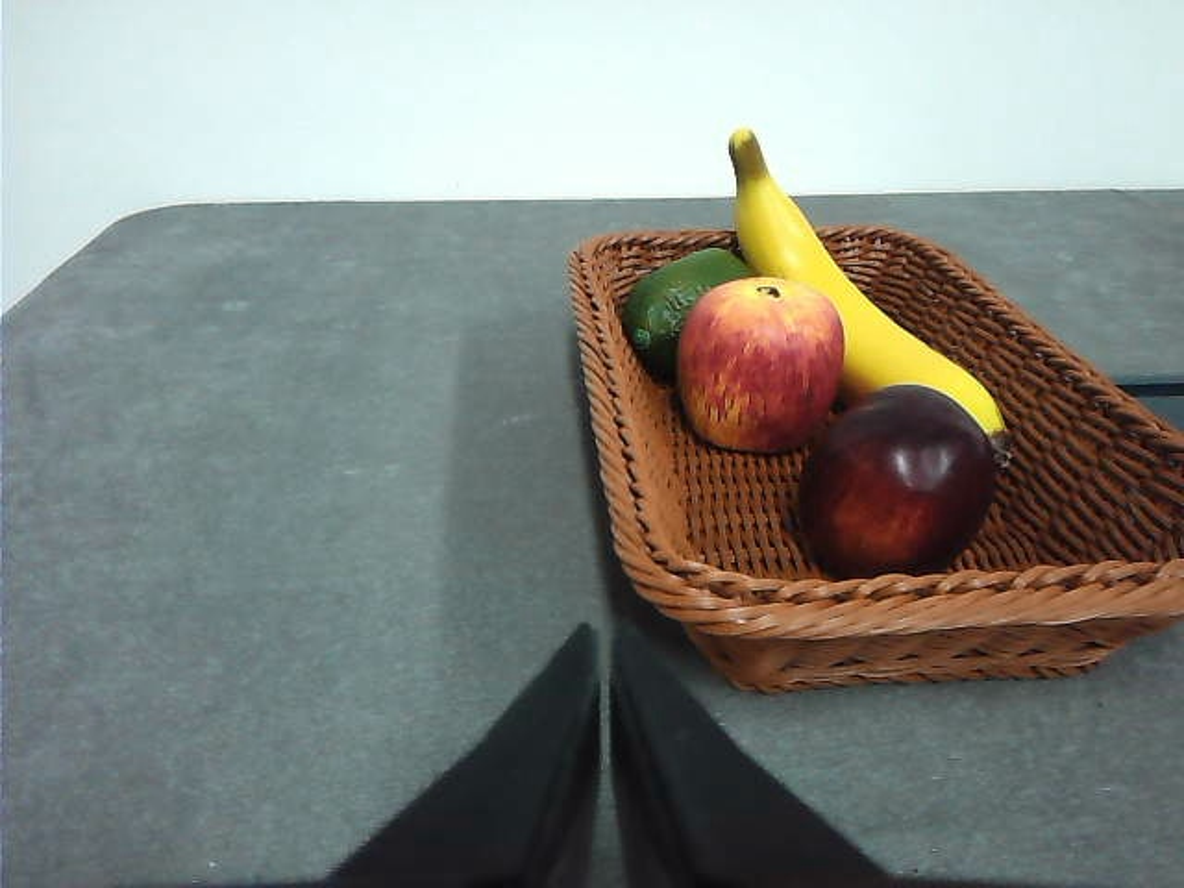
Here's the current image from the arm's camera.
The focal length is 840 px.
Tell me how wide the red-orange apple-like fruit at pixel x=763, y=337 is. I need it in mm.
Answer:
66 millimetres.
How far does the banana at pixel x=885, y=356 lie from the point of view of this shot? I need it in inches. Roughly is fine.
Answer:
14 inches.
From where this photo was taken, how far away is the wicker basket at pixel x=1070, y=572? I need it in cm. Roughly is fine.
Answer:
22 centimetres.
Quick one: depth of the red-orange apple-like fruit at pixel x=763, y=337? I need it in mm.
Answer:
329 millimetres.
